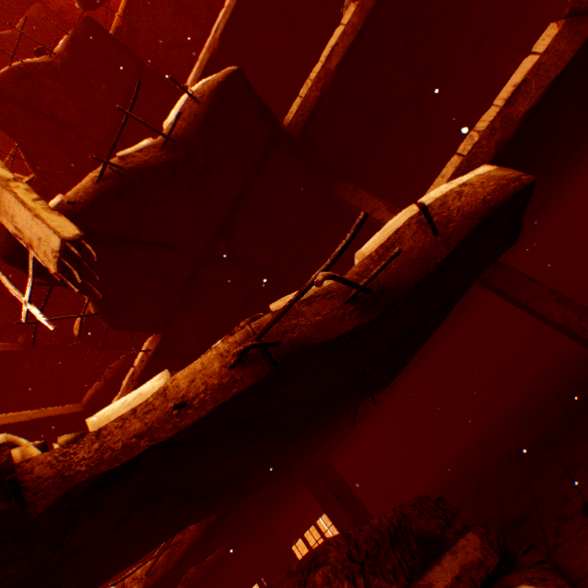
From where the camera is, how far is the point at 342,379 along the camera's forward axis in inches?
122

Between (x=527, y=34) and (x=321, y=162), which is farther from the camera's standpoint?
(x=527, y=34)

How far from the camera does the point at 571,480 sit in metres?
3.41

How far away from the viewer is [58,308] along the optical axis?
1021 centimetres

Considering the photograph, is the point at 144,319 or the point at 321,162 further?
the point at 321,162

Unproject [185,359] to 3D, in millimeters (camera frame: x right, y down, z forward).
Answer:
(-2498, 1507, 6746)

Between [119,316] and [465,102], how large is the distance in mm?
9773

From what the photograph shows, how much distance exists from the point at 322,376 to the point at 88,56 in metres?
9.53

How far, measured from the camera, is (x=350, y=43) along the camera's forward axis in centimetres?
429

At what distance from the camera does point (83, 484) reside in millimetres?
1563

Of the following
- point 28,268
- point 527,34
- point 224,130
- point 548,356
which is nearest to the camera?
point 28,268

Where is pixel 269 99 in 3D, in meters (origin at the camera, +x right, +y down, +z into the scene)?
(-0.62, -4.98, 7.54)

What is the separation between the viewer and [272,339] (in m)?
1.77

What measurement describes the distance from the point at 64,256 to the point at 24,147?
781 centimetres

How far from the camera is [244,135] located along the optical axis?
428 cm

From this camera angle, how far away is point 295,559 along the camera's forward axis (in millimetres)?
14094

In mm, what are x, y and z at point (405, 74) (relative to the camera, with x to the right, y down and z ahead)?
(2164, -4248, 5699)

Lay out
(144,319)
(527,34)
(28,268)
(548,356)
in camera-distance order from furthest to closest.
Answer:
(548,356) → (527,34) → (144,319) → (28,268)

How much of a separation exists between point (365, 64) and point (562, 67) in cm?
281

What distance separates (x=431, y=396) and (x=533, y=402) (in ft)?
15.8

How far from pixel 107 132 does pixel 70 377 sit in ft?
32.0

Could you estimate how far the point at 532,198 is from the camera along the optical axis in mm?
5719

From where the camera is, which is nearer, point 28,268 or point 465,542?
point 465,542
